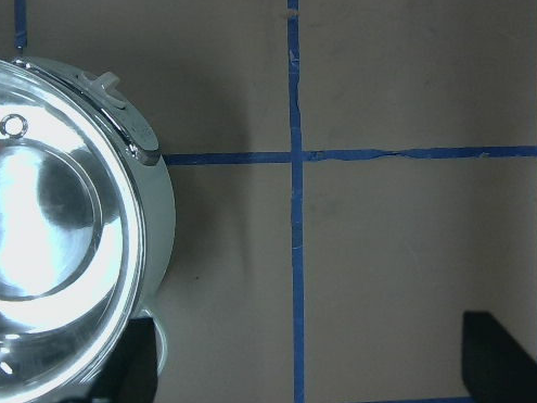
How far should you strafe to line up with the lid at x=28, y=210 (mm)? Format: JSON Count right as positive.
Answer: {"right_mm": -209}
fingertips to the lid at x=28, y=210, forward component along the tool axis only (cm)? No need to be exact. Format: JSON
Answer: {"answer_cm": 25}
